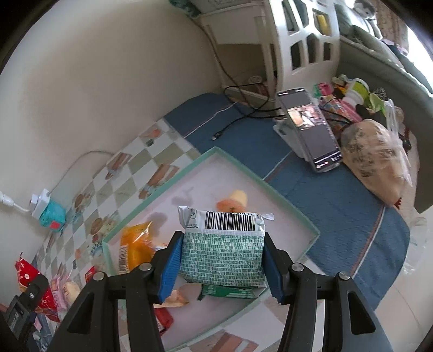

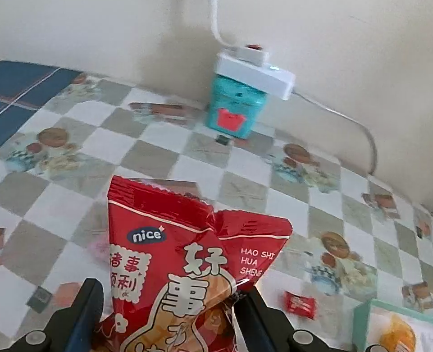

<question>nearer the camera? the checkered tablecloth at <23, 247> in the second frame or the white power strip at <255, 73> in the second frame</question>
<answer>Should be the checkered tablecloth.</answer>
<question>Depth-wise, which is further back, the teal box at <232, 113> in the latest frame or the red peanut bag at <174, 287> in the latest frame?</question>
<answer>The teal box, I'd say.</answer>
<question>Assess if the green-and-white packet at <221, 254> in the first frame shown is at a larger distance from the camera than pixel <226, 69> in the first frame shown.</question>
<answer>no</answer>
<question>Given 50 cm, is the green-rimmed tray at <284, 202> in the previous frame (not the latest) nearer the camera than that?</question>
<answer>yes</answer>
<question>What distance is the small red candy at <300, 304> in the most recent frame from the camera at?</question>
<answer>Its depth is about 26.8 cm.</answer>
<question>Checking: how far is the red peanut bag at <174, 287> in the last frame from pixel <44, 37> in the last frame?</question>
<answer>Roughly 59.2 cm.</answer>
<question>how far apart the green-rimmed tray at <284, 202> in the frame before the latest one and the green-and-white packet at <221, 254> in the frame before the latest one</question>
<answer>About 15.1 cm.</answer>
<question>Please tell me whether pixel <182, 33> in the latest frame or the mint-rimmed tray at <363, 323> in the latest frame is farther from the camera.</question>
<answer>Pixel <182, 33> in the latest frame is further away.</answer>
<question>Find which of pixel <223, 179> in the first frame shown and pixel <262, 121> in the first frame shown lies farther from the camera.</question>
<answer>Pixel <262, 121> in the first frame shown is further away.</answer>
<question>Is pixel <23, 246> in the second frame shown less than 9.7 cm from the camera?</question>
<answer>no</answer>
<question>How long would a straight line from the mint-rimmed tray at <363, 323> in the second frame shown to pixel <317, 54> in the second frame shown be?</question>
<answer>Just about 38.1 cm.</answer>
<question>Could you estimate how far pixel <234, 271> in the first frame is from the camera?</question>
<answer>Depth: 9.4 cm.</answer>
